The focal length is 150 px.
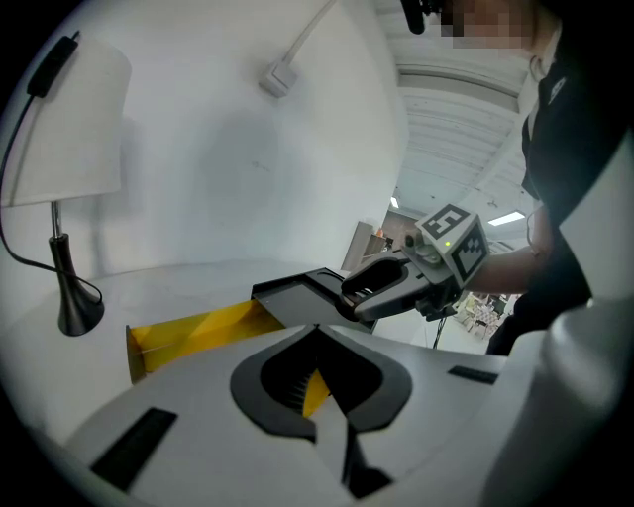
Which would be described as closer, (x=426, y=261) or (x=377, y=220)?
(x=426, y=261)

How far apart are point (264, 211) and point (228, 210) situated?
129 mm

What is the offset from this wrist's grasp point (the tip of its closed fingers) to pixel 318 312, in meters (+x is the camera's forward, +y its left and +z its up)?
(0.160, 0.001, -0.059)

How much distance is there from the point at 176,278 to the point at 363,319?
0.402 metres

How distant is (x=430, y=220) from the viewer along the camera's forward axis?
17.4cm

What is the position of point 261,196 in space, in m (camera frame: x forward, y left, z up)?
(0.453, 0.173, 0.184)

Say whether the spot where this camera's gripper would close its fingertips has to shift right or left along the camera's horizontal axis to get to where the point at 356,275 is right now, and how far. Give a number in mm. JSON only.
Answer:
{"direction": "right", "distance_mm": 56}

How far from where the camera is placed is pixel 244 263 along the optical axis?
0.469m

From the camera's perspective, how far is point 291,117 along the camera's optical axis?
15.48 inches

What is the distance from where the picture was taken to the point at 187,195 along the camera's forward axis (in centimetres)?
28.7

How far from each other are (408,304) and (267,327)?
23.8 cm

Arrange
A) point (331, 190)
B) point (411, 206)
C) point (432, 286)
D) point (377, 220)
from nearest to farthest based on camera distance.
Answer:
point (432, 286) → point (331, 190) → point (377, 220) → point (411, 206)

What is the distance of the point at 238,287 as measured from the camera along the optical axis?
34.9 cm

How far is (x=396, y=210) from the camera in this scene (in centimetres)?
498.6

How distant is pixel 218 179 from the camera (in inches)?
13.02

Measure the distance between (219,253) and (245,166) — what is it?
0.877ft

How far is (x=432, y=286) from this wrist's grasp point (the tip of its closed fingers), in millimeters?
134

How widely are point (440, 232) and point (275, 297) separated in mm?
276

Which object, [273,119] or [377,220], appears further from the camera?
[377,220]

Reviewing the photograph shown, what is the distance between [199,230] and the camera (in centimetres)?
34.3

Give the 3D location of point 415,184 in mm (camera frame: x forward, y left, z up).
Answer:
(2982, -2400, 1629)

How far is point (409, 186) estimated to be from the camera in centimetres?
322.3

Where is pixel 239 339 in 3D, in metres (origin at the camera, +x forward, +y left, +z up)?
(0.214, 0.125, -0.144)

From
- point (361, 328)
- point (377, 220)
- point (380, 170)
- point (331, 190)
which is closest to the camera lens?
point (361, 328)

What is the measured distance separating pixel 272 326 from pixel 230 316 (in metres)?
0.082

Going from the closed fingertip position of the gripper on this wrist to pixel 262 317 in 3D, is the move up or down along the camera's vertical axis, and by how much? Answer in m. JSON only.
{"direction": "down", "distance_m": 0.075}

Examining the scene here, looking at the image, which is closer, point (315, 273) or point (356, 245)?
point (315, 273)
